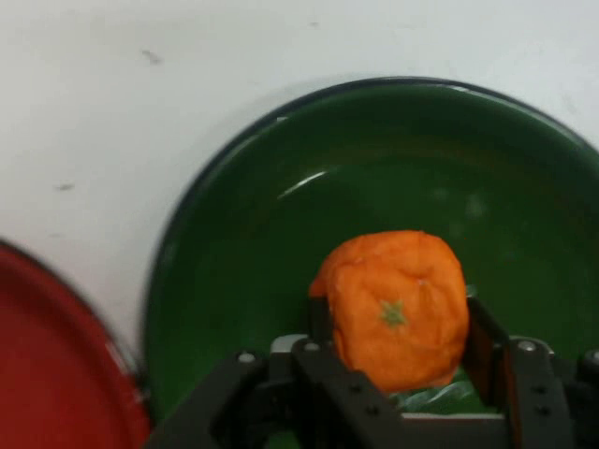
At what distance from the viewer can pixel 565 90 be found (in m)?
0.271

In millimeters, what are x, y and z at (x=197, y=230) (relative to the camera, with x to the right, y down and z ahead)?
(-45, 3, 248)

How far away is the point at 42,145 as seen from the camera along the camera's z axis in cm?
28.3

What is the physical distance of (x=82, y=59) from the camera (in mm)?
288

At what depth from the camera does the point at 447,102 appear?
0.820ft

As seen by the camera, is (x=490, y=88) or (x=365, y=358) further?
(x=490, y=88)

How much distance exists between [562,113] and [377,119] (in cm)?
9.0

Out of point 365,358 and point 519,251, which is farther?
point 519,251

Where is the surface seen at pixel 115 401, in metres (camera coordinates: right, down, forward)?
(-0.078, 0.075, 0.241)

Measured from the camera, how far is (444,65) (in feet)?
0.905

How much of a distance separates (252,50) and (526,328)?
0.185 m

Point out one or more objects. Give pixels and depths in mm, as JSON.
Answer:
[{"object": "orange fruit", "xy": [398, 308], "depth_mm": 169}]

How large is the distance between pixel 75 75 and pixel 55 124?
1.06 inches

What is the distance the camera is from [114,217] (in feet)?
0.906

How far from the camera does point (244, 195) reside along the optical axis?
25.8 cm

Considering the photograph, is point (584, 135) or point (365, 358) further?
point (584, 135)

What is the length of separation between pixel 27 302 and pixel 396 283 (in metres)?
0.177

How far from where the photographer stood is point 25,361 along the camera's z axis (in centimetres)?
26.5
